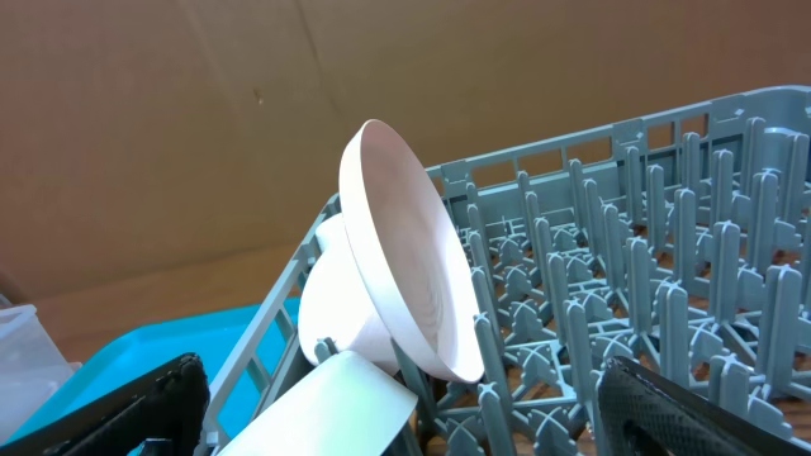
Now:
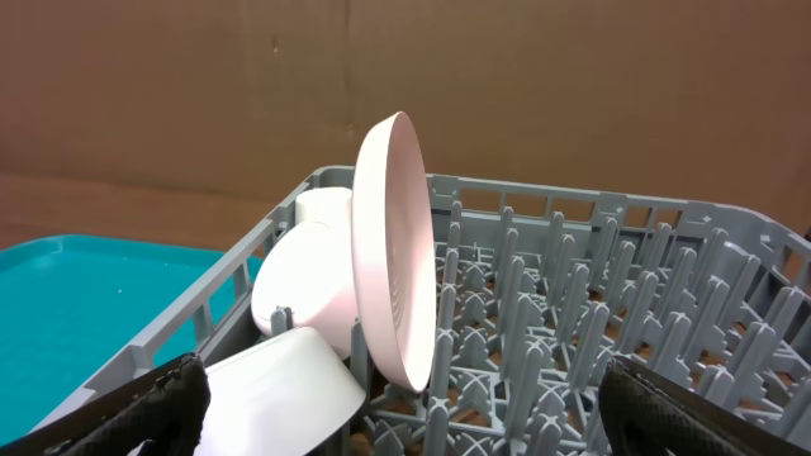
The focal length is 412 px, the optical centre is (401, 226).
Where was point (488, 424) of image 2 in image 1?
[560, 394]
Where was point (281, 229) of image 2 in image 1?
[311, 265]
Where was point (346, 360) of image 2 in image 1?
[399, 371]
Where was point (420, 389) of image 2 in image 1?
[475, 379]
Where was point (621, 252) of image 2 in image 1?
[649, 178]
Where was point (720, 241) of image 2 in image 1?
[759, 130]
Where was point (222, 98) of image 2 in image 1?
[229, 161]
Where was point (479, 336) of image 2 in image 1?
[528, 308]
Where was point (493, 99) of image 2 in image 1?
[477, 72]
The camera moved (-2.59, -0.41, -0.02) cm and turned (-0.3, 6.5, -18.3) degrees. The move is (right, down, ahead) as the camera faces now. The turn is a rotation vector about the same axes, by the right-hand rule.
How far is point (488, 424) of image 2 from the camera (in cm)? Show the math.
In image 1: (560, 394)
Lens distortion: small
Without the rotation = (560, 394) rotated by (0.3, -6.5, 18.3) degrees = (451, 420)
Parallax in x = 451 − 488 = -37 px
Pixels from centre = 451 − 401 = 50 px
Depth = (focal length × move right − pixels from centre × move ahead) / parallax = (412 × (-2.59) − 50 × (-0.02)) / (-37) = (-1067.08 − (-1)) / (-37) = -1066.08 / (-37) = 28.8 cm
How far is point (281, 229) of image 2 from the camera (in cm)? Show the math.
In image 1: (311, 265)
Lens distortion: small
Without the rotation = (311, 265) rotated by (0.3, -6.5, 18.3) degrees = (254, 225)
Parallax in x = 254 − 281 = -27 px
Pixels from centre = 254 − 401 = -147 px
Depth = (focal length × move right − pixels from centre × move ahead) / parallax = (412 × (-2.59) − (-147) × (-0.02)) / (-27) = (-1067.08 − 2.94) / (-27) = -1070.02 / (-27) = 39.6 cm
